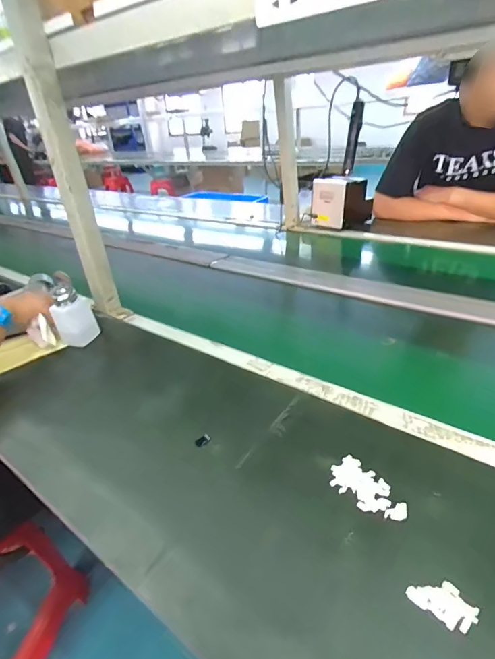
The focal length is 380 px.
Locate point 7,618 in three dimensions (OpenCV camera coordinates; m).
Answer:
(-0.596, 0.719, 0.951)

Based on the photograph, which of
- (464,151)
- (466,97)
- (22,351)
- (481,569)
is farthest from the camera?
(464,151)

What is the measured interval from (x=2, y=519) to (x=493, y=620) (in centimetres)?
67.1

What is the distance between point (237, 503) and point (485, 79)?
1133mm

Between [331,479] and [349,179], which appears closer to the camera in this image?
[331,479]

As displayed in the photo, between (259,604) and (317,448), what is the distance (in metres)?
0.168

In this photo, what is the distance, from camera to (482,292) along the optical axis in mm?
1311

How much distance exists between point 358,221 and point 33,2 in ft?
3.178

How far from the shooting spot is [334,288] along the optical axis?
1.368m

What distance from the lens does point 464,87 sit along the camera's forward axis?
37.59 inches

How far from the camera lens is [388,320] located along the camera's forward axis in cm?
139.7

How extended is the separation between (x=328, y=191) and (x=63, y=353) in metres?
0.900

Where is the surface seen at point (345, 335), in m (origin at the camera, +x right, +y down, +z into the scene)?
(0.379, 0.022, 1.478)

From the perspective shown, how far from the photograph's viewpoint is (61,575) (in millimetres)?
1009

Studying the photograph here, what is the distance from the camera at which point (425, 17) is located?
0.870 meters

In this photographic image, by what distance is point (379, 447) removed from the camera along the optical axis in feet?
1.411

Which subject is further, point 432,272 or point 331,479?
point 432,272

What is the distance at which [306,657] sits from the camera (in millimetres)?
292

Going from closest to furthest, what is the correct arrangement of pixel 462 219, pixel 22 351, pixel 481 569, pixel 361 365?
1. pixel 481 569
2. pixel 22 351
3. pixel 462 219
4. pixel 361 365

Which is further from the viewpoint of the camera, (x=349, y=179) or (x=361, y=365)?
(x=361, y=365)

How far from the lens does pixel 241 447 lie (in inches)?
17.99

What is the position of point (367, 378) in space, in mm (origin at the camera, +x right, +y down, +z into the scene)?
(474, 192, 1505)

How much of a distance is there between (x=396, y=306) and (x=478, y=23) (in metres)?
0.784
